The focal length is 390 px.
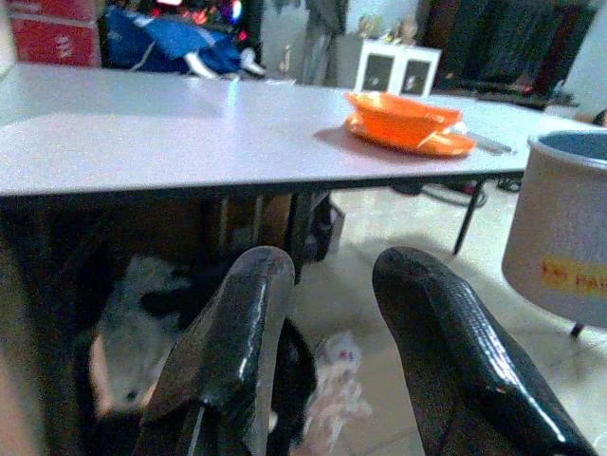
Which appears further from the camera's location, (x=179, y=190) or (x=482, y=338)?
(x=179, y=190)

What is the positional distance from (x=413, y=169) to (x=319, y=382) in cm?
71.8

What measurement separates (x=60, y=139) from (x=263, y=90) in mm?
591

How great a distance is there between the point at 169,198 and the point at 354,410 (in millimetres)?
854

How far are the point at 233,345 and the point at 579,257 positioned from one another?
360mm

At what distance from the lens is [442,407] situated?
0.065m

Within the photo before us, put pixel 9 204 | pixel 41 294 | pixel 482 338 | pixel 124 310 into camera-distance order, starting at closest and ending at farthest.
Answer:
1. pixel 482 338
2. pixel 9 204
3. pixel 41 294
4. pixel 124 310

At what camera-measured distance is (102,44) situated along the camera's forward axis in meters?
1.017

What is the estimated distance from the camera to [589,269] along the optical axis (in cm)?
32.5

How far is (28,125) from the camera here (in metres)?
0.483

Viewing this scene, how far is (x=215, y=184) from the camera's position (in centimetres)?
40.2

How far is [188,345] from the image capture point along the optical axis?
2.52 inches

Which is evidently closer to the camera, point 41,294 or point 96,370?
point 41,294

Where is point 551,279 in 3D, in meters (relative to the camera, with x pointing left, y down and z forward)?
(-0.219, 0.045, 0.348)

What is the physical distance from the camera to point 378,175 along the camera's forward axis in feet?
1.646

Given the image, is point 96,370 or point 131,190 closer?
point 131,190

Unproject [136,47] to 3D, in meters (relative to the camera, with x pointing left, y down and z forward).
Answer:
(0.461, -0.488, 1.029)

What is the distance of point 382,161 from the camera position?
56.0 centimetres

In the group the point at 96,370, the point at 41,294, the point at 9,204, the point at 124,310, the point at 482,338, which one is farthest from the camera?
the point at 124,310

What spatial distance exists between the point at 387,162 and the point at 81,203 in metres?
0.390

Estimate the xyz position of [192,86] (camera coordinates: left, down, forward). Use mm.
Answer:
(267, -327, 887)

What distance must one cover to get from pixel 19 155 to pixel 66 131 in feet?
0.329

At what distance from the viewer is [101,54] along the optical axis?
1.027m
